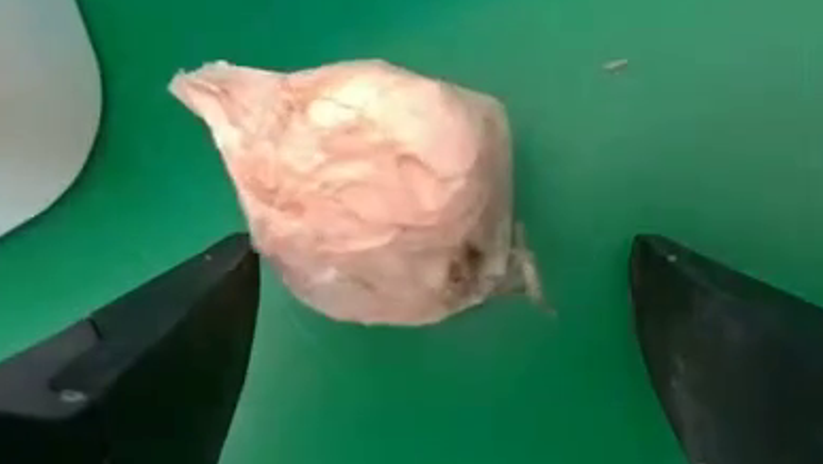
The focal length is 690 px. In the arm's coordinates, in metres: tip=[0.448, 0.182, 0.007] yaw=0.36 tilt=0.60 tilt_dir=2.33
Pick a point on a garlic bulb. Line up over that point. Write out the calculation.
Garlic bulb: pixel (366, 186)
Going straight down, the gripper lands at: (424, 269)
Error right in the picture ≈ -0.005 m
Error up in the picture ≈ 0.010 m
Picture right, in the arm's axes = (cos(yaw), sin(yaw)) = (cos(0.36), sin(0.36)) = (0.936, 0.352)
Picture up, in the arm's axes = (-sin(yaw), cos(yaw)) = (-0.352, 0.936)
Move = error right × picture right + error up × picture up = -0.005 × (0.936, 0.352) + 0.010 × (-0.352, 0.936) = (-0.008, 0.008) m
Target = tip + move = (0.448, 0.182) + (-0.008, 0.008) = (0.440, 0.190) m
Length of the move = √((-0.008)² + 0.008²) = 0.011 m
Lined up before the move (within 0.02 m)? 0.011 < 0.02, so yes
